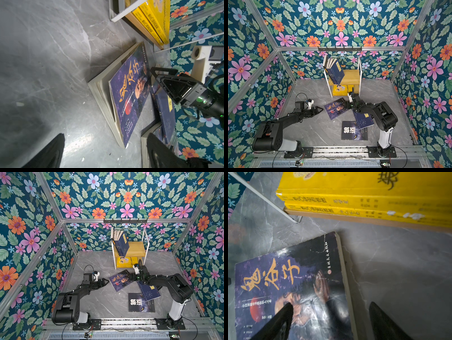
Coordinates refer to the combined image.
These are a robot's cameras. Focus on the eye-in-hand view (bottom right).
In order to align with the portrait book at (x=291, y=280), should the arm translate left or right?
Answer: left
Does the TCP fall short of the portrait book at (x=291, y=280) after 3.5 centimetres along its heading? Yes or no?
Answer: yes
